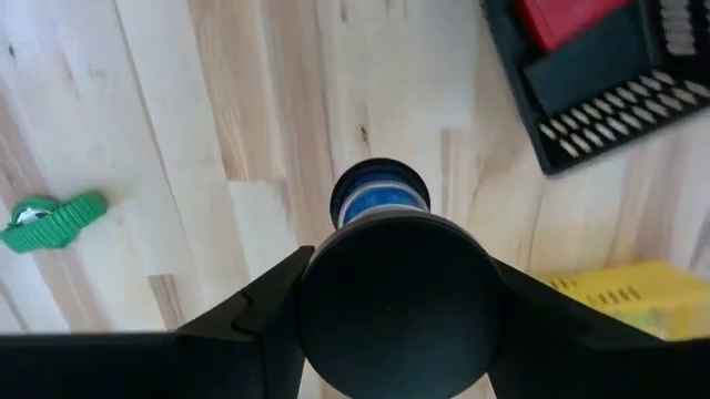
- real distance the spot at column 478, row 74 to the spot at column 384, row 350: 20 cm
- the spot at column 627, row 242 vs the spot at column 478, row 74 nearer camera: the spot at column 478, row 74
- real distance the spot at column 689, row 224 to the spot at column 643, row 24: 16 cm
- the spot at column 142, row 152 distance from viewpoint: 26 cm
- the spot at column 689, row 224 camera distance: 27 cm
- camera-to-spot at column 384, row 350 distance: 8 cm
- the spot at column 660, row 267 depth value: 27 cm
